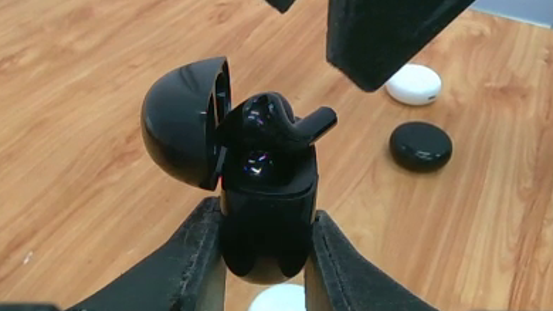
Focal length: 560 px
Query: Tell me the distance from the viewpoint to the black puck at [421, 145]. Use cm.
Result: 42.8 cm
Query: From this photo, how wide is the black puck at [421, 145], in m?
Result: 0.047 m
